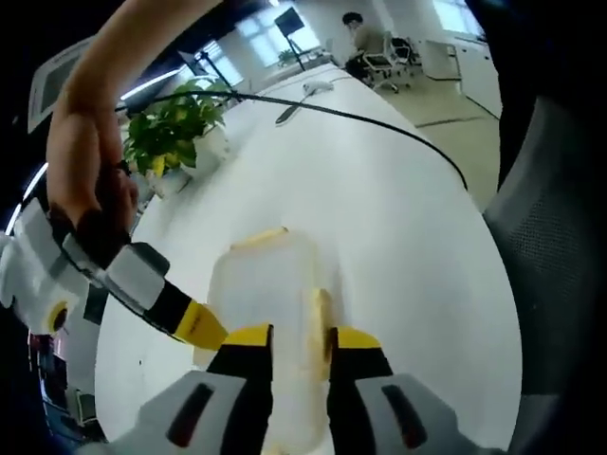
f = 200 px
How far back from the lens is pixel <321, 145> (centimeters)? I'd say 36.5 centimeters.
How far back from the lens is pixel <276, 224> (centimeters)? I'd say 29.2 centimeters.
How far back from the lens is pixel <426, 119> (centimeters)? I'd say 162.6 centimeters.
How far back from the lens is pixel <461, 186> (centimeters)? I'd say 18.8 centimeters.
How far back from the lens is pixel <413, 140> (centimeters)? I'd say 26.7 centimeters.
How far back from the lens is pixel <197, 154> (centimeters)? I'd say 49.2 centimeters.
